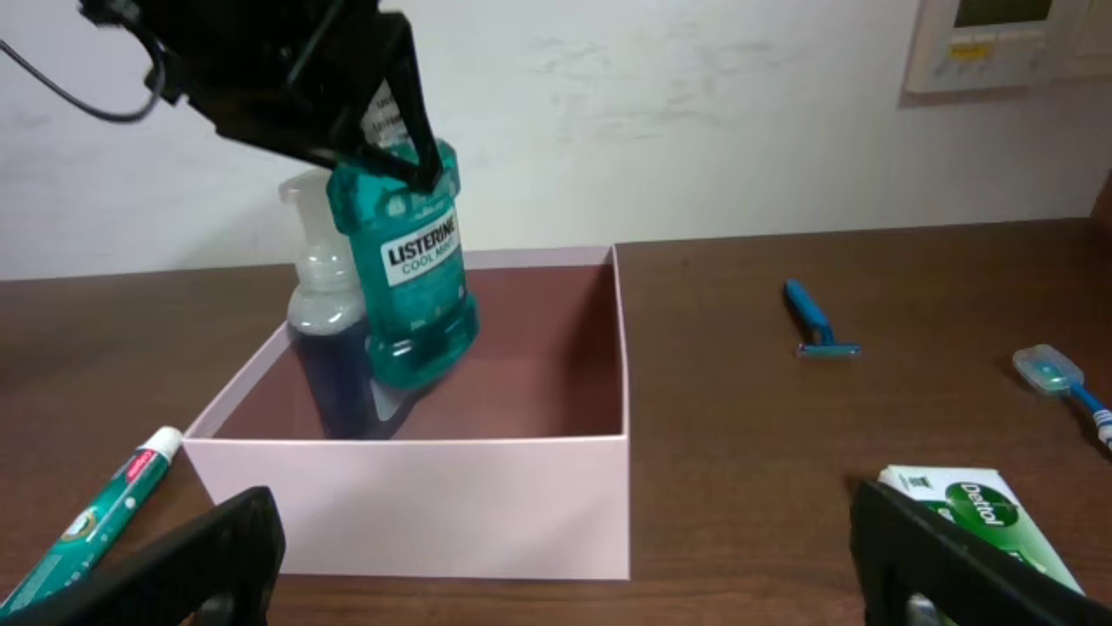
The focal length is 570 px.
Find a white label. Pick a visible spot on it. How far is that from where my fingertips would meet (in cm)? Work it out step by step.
Where the fingertips would meet: at (549, 518), depth ≈ 9.5 cm
White label: at (419, 251), depth ≈ 29.2 cm
Ahead = object depth − fingertip depth = 29.2 − 9.5 = 19.7 cm
Right of the fingertips ≈ -6.8 cm
Down from the fingertips ≈ -6.6 cm
Straight-line distance = √(ahead² + right² + down²) = √(19.7² + (-6.8)² + (-6.6)²) = 21.9 cm
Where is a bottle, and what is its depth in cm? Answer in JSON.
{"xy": [395, 219], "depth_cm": 27.7}
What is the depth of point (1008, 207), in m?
0.599
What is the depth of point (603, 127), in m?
0.565
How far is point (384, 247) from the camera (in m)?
0.280
